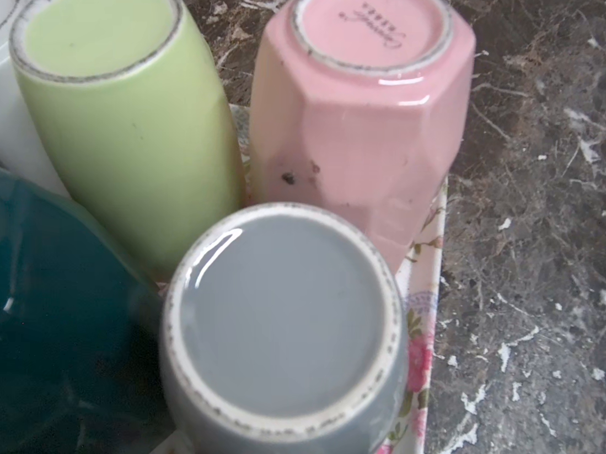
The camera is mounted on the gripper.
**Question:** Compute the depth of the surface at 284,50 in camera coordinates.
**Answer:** 11.8 cm.

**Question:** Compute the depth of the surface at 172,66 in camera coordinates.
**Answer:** 12.3 cm.

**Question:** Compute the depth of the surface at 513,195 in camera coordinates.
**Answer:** 23.1 cm.

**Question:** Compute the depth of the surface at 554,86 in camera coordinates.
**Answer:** 27.8 cm.

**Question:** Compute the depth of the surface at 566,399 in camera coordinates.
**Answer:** 17.3 cm.

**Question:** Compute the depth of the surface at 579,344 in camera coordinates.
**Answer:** 18.7 cm.

